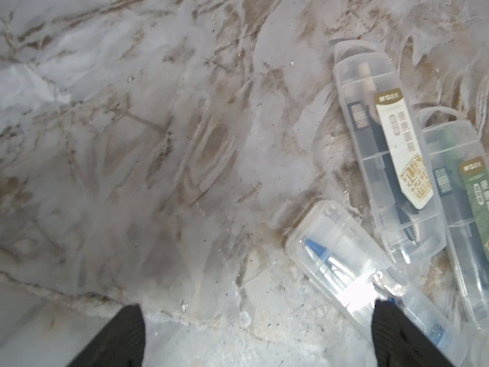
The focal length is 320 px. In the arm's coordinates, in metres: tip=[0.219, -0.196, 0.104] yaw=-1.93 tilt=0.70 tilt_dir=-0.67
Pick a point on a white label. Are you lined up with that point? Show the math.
White label: pixel (394, 115)
Going straight down, the gripper lands at: (221, 264)
Gap right in the image ≈ 0.107 m
Gap up in the image ≈ 0.085 m
Image right, in the arm's axes = (cos(yaw), sin(yaw)) = (cos(-1.93), sin(-1.93)) = (-0.352, -0.936)
Image up, in the arm's axes = (-sin(yaw), cos(yaw)) = (0.936, -0.352)
Move = gap right · image right + gap up · image up = 0.107 · (-0.352, -0.936) + 0.085 · (0.936, -0.352) = (0.042, -0.130) m
Target = tip + move = (0.219, -0.196) + (0.042, -0.130) = (0.261, -0.326) m
Distance to move = √(0.042² + (-0.130)²) = 0.137 m
Lined up (within 0.02 m)? 0.137 ≥ 0.02, so no
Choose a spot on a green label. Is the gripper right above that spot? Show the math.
Green label: pixel (472, 170)
Going straight down, the gripper lands at: (221, 264)
Gap right in the image ≈ 0.163 m
Gap up in the image ≈ 0.053 m
Image right, in the arm's axes = (cos(yaw), sin(yaw)) = (cos(-1.93), sin(-1.93)) = (-0.352, -0.936)
Image up, in the arm's axes = (-sin(yaw), cos(yaw)) = (0.936, -0.352)
Move = gap right · image right + gap up · image up = 0.163 · (-0.352, -0.936) + 0.053 · (0.936, -0.352) = (-0.008, -0.171) m
Target = tip + move = (0.219, -0.196) + (-0.008, -0.171) = (0.211, -0.367) m
Distance to move = √((-0.008)² + (-0.171)²) = 0.171 m
Lined up (within 0.02 m)? 0.171 ≥ 0.02, so no
